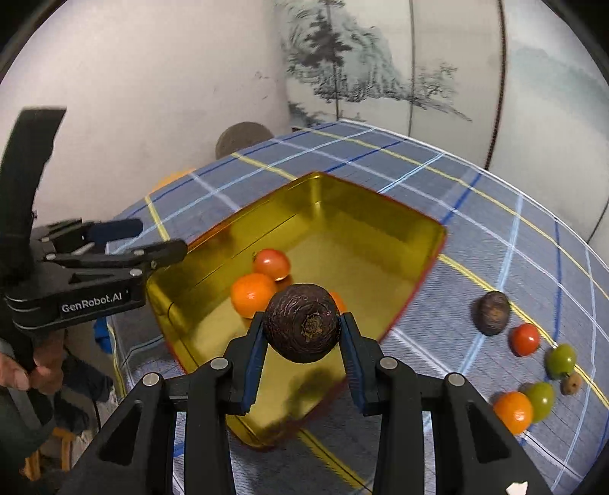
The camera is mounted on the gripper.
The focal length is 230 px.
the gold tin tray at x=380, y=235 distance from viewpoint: 10.0 inches
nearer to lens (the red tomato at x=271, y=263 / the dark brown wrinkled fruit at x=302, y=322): The dark brown wrinkled fruit
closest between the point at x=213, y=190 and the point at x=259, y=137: The point at x=213, y=190
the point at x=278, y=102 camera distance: 59.2 inches
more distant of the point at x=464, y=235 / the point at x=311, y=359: The point at x=464, y=235
